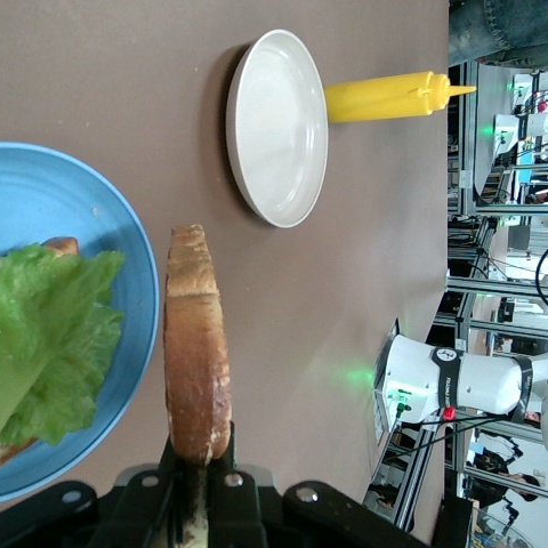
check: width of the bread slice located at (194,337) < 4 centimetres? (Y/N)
Y.
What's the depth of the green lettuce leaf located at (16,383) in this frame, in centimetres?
21.1 centimetres.
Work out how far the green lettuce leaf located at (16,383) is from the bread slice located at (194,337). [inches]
5.2 inches.
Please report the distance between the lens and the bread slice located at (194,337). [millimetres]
123 millimetres.
